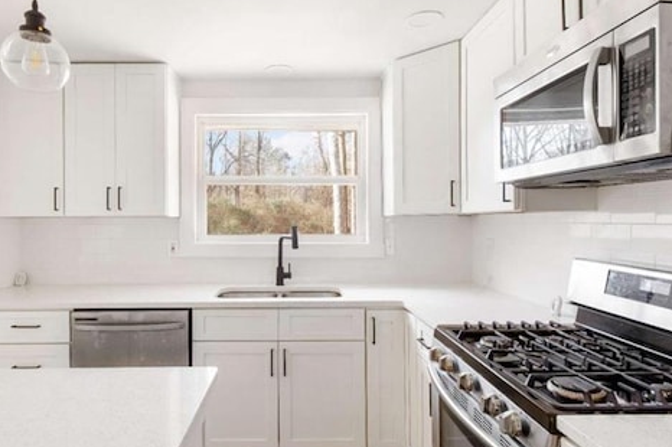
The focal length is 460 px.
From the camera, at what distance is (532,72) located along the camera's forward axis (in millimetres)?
1545

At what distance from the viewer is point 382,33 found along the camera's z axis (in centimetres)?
239

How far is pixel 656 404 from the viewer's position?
1.08 m

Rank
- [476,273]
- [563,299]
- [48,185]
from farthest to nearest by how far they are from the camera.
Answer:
[476,273] > [48,185] > [563,299]

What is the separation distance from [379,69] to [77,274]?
7.80 feet

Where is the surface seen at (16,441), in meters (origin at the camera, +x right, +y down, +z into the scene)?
(-0.60, 0.41, 0.82)

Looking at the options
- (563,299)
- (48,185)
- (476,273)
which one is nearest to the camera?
(563,299)

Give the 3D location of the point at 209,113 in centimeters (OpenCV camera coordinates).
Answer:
(-85, -74, 304)

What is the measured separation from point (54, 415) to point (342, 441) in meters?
1.79

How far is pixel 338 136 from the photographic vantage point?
3232mm

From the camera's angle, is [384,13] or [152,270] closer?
[384,13]

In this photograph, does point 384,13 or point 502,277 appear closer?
point 384,13

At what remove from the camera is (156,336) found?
232 centimetres

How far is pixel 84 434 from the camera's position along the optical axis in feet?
2.83

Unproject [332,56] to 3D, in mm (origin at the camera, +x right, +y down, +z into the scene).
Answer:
(-30, -960, 2687)

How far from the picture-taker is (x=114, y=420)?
3.07 feet

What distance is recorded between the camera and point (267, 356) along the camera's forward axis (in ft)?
7.92

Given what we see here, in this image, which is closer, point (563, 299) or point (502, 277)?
point (563, 299)

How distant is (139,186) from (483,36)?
2016 millimetres

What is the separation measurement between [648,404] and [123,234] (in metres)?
2.83

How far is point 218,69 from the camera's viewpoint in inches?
112

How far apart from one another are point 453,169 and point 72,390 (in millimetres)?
2104

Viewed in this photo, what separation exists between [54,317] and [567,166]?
7.85ft
